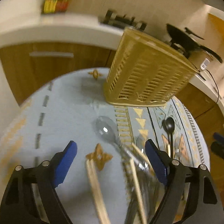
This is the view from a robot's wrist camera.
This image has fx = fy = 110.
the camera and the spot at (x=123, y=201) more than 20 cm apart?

No.

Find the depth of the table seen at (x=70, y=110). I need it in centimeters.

17.6 cm.

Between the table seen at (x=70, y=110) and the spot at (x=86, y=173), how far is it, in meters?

0.107 m.

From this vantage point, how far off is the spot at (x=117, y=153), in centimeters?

16.1 cm.

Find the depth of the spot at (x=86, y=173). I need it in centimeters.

13.0 cm.

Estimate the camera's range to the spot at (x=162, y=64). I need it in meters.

0.152 m.

